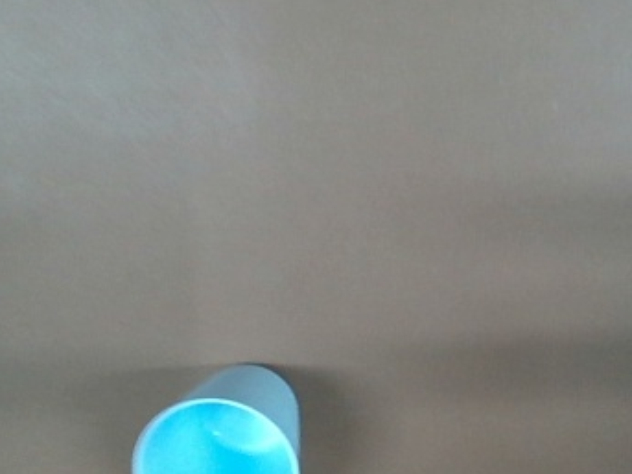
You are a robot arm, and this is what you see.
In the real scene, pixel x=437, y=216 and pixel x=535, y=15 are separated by 11.5 cm, point to point.
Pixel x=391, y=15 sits 37.6 cm from the camera.
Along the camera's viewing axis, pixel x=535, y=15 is 37.1 cm out.
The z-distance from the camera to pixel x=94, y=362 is 41.6 cm.
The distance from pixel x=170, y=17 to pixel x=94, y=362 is 19.4 cm.
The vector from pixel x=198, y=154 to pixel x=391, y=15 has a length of 12.5 cm.
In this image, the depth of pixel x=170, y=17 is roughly 38.4 cm.
